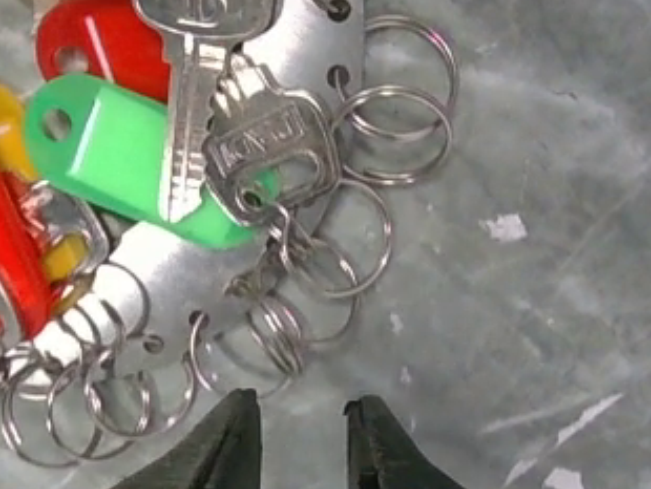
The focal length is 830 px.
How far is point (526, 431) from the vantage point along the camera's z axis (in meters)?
0.175

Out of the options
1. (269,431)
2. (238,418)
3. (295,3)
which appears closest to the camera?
(238,418)

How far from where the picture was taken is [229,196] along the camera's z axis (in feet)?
0.531

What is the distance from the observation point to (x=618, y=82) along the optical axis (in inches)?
6.20

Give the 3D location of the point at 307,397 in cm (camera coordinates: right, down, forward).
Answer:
(-0.4, 3.3, 17.6)

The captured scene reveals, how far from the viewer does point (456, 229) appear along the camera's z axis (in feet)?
0.544

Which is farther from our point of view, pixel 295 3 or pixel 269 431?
pixel 269 431

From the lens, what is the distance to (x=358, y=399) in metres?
0.162

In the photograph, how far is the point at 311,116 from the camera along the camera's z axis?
0.161 metres

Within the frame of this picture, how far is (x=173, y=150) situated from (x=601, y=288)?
9.0 centimetres

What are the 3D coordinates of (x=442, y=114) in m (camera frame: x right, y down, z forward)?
(0.022, -0.025, 0.160)

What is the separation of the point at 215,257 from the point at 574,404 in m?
0.082

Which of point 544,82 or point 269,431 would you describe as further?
point 269,431

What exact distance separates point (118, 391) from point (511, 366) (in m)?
0.084

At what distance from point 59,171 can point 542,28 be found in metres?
0.094

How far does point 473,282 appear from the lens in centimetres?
16.8

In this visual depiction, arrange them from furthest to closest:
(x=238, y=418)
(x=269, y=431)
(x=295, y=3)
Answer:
(x=269, y=431) > (x=295, y=3) > (x=238, y=418)

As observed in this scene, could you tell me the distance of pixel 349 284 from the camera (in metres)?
0.169

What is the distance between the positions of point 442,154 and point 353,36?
0.028 meters

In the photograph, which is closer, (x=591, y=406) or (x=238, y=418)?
(x=238, y=418)

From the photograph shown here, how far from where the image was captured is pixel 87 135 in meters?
0.156

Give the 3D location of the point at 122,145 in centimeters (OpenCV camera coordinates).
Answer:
(-3.8, -1.8, 15.8)

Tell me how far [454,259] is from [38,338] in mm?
89
